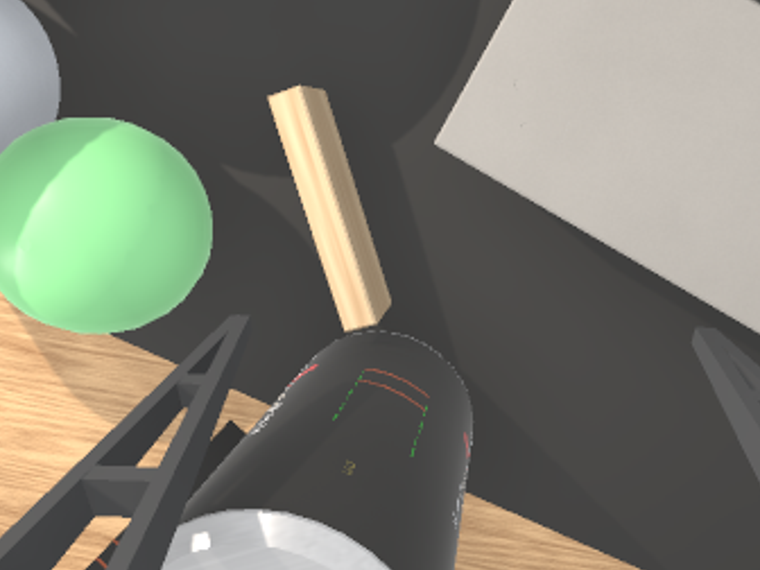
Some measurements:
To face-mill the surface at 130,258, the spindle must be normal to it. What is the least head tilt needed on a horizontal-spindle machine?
About 43°

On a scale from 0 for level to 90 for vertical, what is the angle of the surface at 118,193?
About 49°

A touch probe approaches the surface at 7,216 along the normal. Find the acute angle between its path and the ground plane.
About 74°

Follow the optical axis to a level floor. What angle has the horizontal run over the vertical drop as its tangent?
About 17°

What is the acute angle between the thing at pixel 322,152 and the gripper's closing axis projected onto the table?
About 72°

